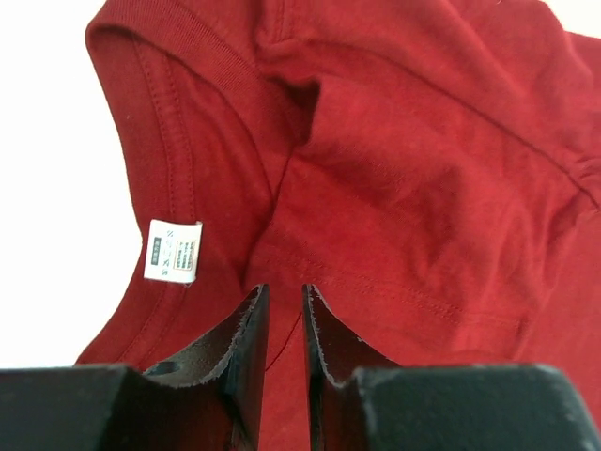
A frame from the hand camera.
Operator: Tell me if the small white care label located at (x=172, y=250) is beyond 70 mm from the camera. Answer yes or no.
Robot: yes
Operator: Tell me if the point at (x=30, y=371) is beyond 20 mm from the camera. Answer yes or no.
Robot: yes
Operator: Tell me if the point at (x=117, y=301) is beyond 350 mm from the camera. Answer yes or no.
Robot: no
